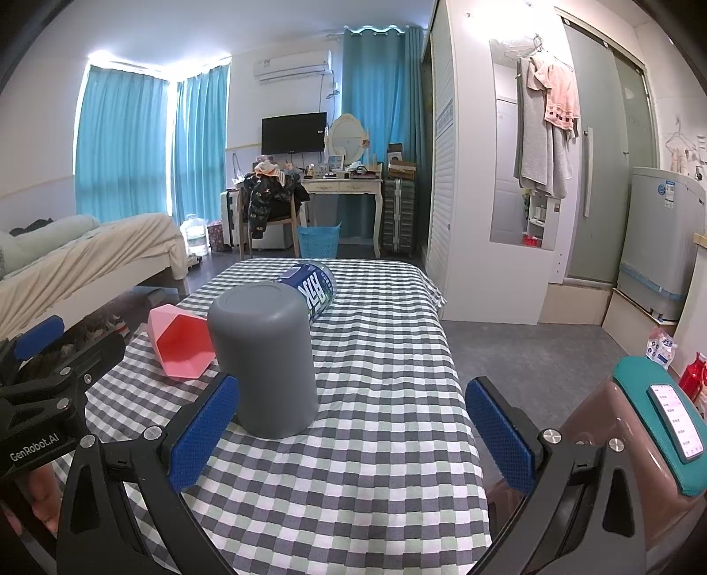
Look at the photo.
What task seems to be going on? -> Handling containers on a table with grippers
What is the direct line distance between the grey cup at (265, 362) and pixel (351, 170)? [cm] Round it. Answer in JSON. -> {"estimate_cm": 247}
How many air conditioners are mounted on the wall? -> There is one air conditioner on the wall.
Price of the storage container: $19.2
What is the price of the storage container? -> The storage container costs $19.2.
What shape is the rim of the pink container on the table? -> The rim of the pink container is angular, like a polygon.
